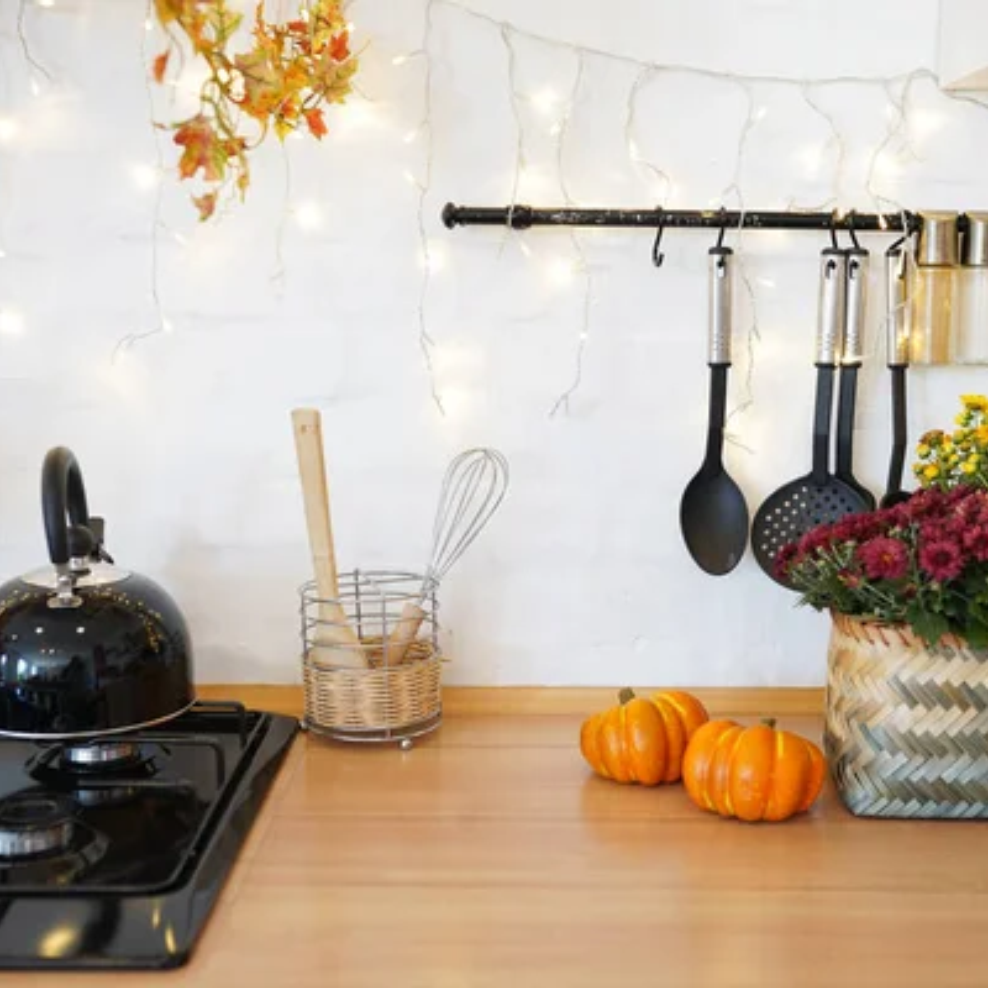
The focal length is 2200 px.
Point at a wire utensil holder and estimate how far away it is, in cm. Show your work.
Location: (371, 665)
Endpoints: (371, 571), (371, 742)
Apparent size = 742 - 571 = 171 px
Real size ≈ 15.5 cm
Distance = focal length * real size / apparent size = 2200 * 15.5 / 171 = 199.4 cm
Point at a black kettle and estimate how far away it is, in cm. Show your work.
Location: (75, 636)
Endpoints: (70, 450), (72, 737)
Apparent size = sqrt((72 - 70)^2 + (737 - 450)^2) = 287 px
Real size ≈ 24.2 cm
Distance = focal length * real size / apparent size = 2200 * 24.2 / 287 = 185.5 cm
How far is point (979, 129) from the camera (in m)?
2.07
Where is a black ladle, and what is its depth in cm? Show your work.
Location: (712, 480)
Endpoints: (712, 574), (722, 248)
Apparent size = sqrt((722 - 712)^2 + (574 - 248)^2) = 326 px
Real size ≈ 31.1 cm
Distance = focal length * real size / apparent size = 2200 * 31.1 / 326 = 209.9 cm
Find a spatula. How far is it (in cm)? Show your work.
Location: (818, 480)
Endpoints: (786, 584), (843, 250)
Apparent size = sqrt((843 - 786)^2 + (584 - 250)^2) = 339 px
Real size ≈ 32.1 cm
Distance = focal length * real size / apparent size = 2200 * 32.1 / 339 = 208.3 cm
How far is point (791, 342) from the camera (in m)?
2.09
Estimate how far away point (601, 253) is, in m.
2.08
